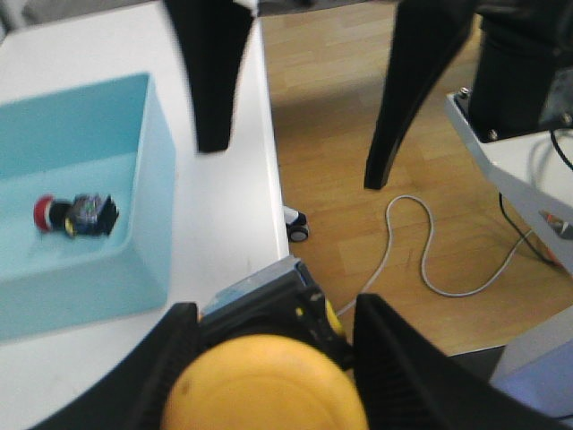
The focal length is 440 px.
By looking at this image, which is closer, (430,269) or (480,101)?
(480,101)

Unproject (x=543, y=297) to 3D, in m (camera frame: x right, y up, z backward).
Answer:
(0.761, -0.305, -1.316)

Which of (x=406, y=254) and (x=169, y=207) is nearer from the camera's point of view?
(x=169, y=207)

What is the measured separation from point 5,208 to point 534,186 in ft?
1.841

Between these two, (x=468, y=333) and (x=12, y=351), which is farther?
(x=468, y=333)

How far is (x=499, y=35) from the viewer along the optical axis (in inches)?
15.36

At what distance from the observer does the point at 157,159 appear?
0.421 metres

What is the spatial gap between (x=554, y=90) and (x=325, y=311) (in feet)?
1.272

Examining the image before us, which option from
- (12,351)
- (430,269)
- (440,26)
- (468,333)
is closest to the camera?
(440,26)

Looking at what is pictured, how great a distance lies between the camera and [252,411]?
0.254 ft

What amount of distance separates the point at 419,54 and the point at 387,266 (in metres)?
1.353

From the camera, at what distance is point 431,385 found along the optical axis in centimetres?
7.2

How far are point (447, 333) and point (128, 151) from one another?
108.5 cm

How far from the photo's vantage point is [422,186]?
5.396 feet

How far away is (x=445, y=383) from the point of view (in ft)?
0.238

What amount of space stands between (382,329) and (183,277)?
0.344 meters

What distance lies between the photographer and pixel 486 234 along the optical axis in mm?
1478

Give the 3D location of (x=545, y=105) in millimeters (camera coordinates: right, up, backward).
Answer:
(237, 83, -407)

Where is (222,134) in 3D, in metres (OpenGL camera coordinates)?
(-0.029, 0.027, -0.197)

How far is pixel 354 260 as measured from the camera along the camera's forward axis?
1486mm

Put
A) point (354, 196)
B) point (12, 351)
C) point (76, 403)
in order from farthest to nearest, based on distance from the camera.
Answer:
point (354, 196)
point (12, 351)
point (76, 403)

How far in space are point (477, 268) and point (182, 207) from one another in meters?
1.201

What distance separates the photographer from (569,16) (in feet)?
1.113
